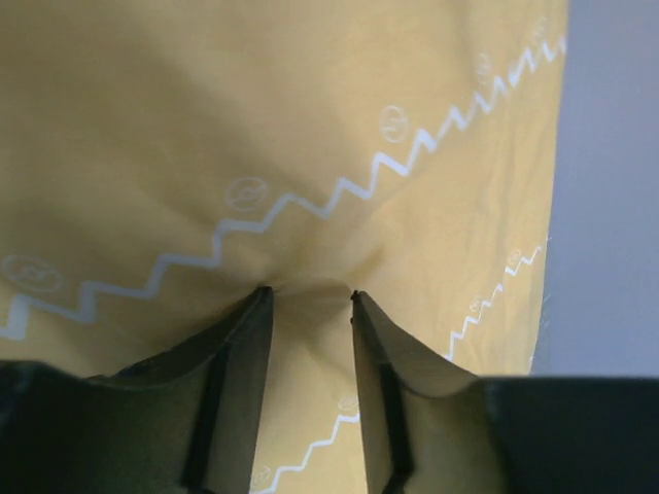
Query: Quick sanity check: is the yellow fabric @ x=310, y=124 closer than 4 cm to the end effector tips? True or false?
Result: False.
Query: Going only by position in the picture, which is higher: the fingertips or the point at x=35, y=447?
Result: The fingertips.
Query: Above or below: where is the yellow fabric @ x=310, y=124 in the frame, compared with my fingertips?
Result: Above.
